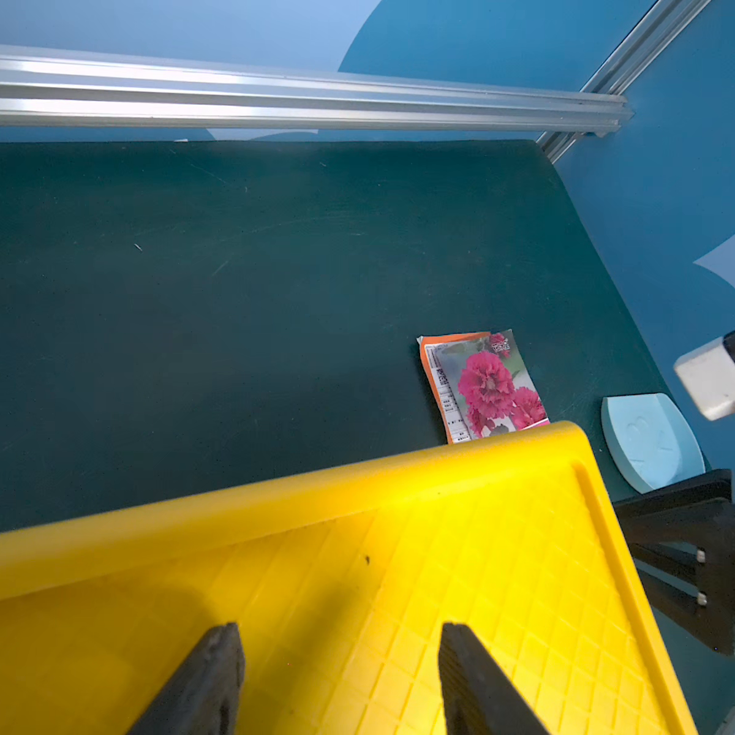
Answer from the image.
Test item: indicate whether the metal rail at <49, 95> is located left or right of the gripper.
Answer:
left
How far should I advance the hand so its fingertips are level with the metal rail at <49, 95>? Measure in cm.
Answer:
28.5 cm
Is moving up or moving down in the wrist cam view what aims the gripper at the metal rail at <49, 95>?
Answer:
up
